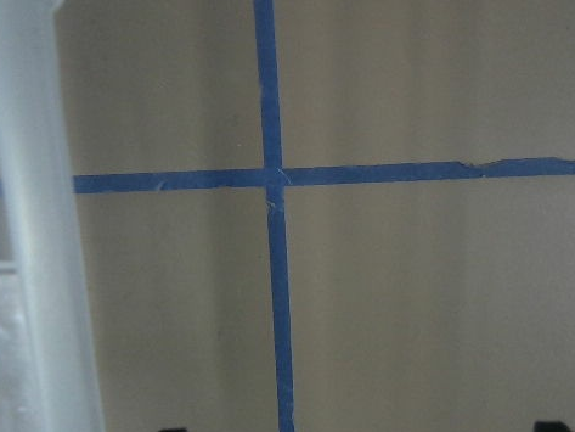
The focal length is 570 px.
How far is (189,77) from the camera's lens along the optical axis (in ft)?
0.990

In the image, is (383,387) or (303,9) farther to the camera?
(383,387)

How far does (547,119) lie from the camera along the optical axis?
0.304 m

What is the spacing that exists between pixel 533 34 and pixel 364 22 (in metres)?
0.089

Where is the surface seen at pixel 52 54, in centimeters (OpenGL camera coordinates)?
(-12.1, 8.3, -30.0)

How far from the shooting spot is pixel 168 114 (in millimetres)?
307

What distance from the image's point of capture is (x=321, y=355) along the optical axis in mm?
340

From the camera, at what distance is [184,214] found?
320mm

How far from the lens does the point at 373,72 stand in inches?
11.79

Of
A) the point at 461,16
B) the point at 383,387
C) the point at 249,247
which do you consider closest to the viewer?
the point at 461,16

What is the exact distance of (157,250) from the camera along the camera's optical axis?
32.5 centimetres

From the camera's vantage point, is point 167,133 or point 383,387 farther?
point 383,387

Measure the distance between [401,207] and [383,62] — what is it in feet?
0.260

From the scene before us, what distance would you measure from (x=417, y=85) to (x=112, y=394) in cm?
25.5

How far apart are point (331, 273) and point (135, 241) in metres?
0.113

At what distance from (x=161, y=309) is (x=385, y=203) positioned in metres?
0.144

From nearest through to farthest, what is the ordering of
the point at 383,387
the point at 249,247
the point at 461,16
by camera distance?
the point at 461,16, the point at 249,247, the point at 383,387

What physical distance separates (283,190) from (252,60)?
0.071 metres

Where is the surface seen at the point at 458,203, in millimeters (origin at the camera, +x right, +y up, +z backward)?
(97, 7, -316)

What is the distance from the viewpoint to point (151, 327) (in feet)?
1.105

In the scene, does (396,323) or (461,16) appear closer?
(461,16)

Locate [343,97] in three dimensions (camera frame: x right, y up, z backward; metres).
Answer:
(0.030, 0.063, -0.303)

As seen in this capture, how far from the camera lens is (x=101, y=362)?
34.3cm
